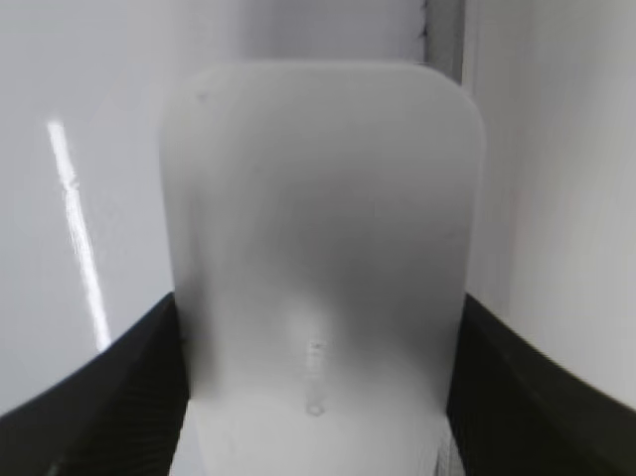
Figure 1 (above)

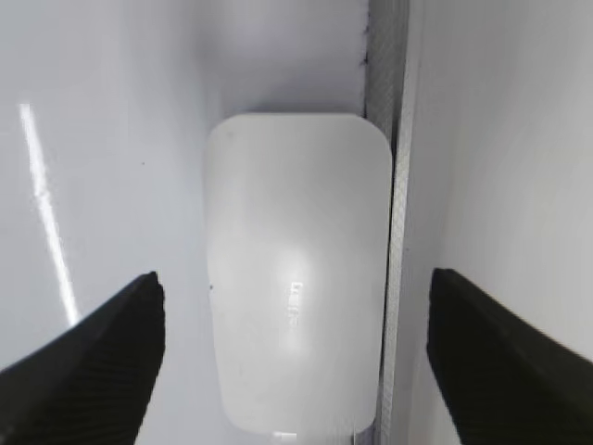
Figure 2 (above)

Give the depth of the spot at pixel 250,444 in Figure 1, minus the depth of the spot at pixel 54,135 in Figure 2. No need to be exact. -5 cm
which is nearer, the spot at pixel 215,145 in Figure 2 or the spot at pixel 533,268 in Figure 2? the spot at pixel 215,145 in Figure 2
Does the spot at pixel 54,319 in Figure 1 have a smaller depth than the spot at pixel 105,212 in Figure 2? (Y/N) N
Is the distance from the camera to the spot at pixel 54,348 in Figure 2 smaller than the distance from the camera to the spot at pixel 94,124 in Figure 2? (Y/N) Y
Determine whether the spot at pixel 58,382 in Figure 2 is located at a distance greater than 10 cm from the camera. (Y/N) N
